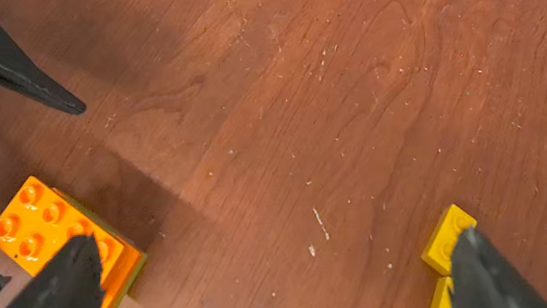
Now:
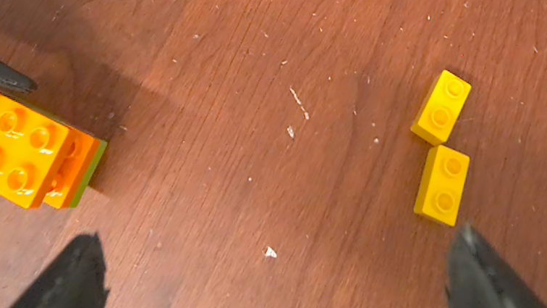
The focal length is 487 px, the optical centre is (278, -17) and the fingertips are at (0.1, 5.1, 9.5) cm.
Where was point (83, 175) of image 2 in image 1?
[129, 281]
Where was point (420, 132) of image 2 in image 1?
[429, 262]
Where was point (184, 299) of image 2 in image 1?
out of view
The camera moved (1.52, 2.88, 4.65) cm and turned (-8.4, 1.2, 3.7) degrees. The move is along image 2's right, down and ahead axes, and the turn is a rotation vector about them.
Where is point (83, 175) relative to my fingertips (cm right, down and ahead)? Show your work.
In image 1: (129, 281)
Lens distortion: small
With the camera's turn undone = (129, 281) rotated by (8.4, -1.2, -3.7) degrees = (145, 200)
Disparity in x = 145 - 83 = 62 px
Pixels from centre = 145 - 278 = -133 px
Depth = (focal length * move right - pixels from centre * move ahead) / disparity = (487 * 1.52 - (-133) * 4.65) / 62 = (740.24 - (-618.45)) / 62 = 1358.69 / 62 = 21.9 cm
Right of the camera ≈ -8.7 cm
Down from the camera ≈ 8.0 cm
Offset = (right, down, depth) - fingertips = (-8.7, 8.0, 21.9) - (0.1, 5.1, 9.5) = (-8.8, 2.9, 12.4) cm
Between the fingers? no
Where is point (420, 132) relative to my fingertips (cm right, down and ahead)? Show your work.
In image 1: (429, 262)
Lens distortion: small, but non-square pixels can throw off triangulation
Depth ≈ 25.7 cm
Right of the camera ≈ 7.5 cm
Down from the camera ≈ 7.3 cm
Offset = (right, down, depth) - fingertips = (7.5, 7.3, 25.7) - (0.1, 5.1, 9.5) = (7.4, 2.2, 16.2) cm
Between the fingers? no
